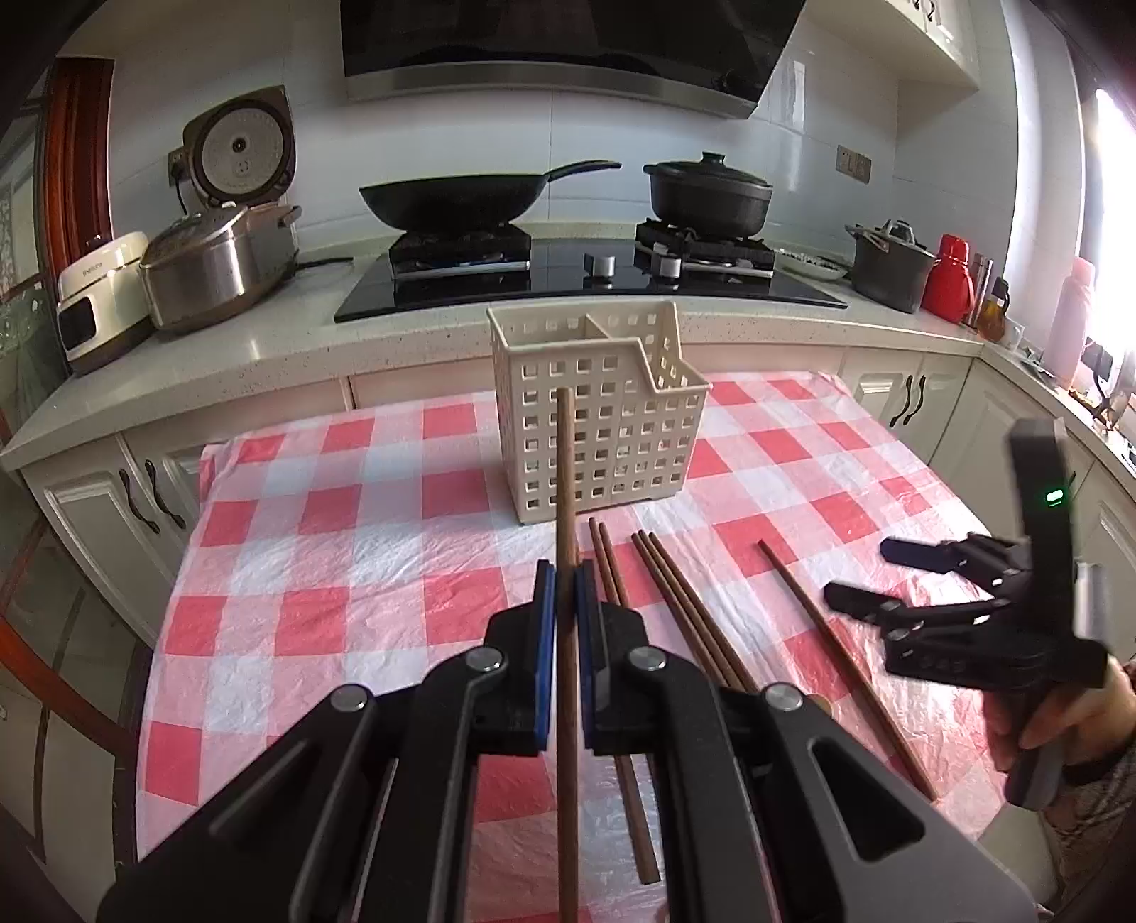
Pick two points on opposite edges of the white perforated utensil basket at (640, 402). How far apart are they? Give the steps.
Actual size ≈ 16.0 cm
Edge pixels: (594, 303), (614, 504)
Size in the image = √((614 − 594)² + (504 − 303)²) = 202 px
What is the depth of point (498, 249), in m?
0.61
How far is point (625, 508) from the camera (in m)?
0.36
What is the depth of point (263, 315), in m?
0.51
